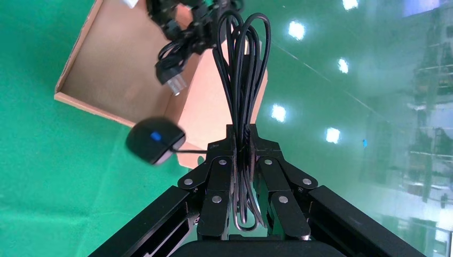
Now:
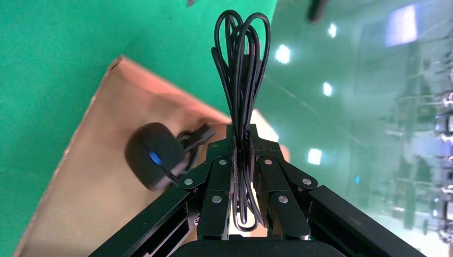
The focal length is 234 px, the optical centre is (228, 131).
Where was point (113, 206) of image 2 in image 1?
[127, 84]
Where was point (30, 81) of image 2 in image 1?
out of view
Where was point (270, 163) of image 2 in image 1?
on the gripper
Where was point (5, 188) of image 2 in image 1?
[57, 55]
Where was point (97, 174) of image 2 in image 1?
[115, 58]
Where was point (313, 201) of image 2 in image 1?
on the gripper
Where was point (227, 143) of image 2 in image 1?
on the gripper
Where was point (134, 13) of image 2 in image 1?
out of view
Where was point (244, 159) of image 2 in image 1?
on the gripper
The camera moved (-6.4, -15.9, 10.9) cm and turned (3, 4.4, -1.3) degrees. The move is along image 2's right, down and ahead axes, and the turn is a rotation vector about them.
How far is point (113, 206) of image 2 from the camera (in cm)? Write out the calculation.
Match in image 1: (127, 84)
Lens distortion: small
With the camera's turn undone = (127, 84) rotated by (-3, -4.4, 1.3) degrees = (107, 93)
Parallax in y = 93 − 206 = -113 px
Pixels from centre = 93 − 131 = -38 px
Depth = (focal length × move down − pixels from centre × move ahead) / parallax = (234 × (-15.9) − (-38) × 10.9) / (-113) = (-3720.6 − (-414.2)) / (-113) = -3306.4 / (-113) = 29.3 cm
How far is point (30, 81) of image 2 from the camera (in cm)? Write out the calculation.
Match in image 1: out of view, so can't triangulate
Estimated depth ≈ 24.2 cm
